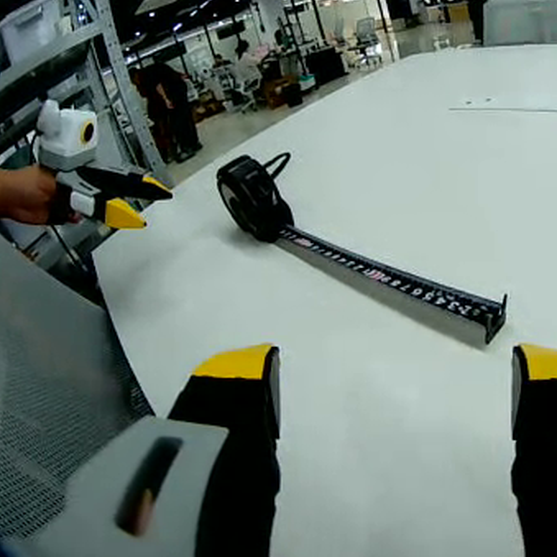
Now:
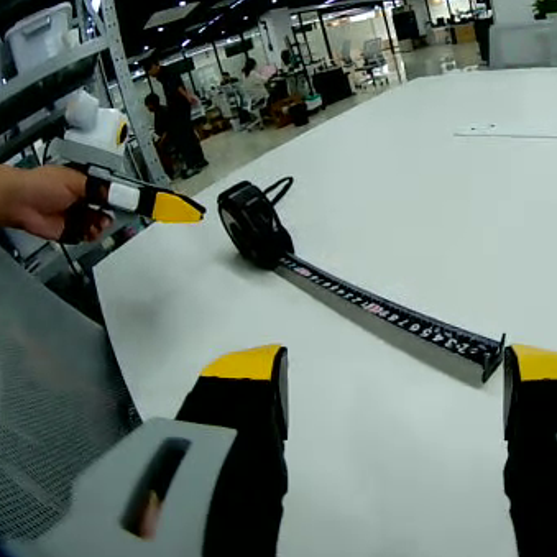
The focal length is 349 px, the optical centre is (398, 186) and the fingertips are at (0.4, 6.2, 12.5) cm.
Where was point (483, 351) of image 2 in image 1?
[485, 312]
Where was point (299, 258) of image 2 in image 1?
[300, 230]
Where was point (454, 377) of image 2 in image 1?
[457, 339]
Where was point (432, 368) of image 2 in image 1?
[435, 332]
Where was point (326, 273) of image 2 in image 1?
[327, 243]
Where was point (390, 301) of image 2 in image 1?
[391, 267]
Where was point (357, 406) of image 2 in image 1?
[357, 379]
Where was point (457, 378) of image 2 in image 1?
[460, 340]
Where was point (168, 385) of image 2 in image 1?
[172, 363]
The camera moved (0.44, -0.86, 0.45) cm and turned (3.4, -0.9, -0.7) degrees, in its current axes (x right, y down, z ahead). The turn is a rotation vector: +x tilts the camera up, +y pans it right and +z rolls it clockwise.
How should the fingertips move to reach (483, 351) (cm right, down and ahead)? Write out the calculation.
In image 1: (485, 312)
Lens distortion: too large to triangulate
Depth: about 18.5 cm
Right of the camera: about 5.0 cm
Down from the camera: about 9.7 cm
Offset = (right, down, depth) - fingertips = (5.0, 9.7, 18.5) - (0.4, 6.2, 12.5) = (4.6, 3.5, 6.0) cm
Would the fingertips close on that exact spot? no
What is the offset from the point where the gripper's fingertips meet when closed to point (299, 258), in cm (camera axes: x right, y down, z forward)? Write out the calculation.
In image 1: (300, 230)
Lens distortion: small
With the camera's turn undone = (300, 230) rotated by (-3.4, 0.9, 0.7) degrees = (304, 250)
Disparity in y = 250 - 258 = -8 px, too small to triangulate
Depth: about 33.2 cm
Right of the camera: about -9.8 cm
Down from the camera: about 7.2 cm
Offset = (right, down, depth) - fingertips = (-9.8, 7.2, 33.2) - (0.4, 6.2, 12.5) = (-10.2, 1.0, 20.7) cm
Would the fingertips close on that exact spot? no
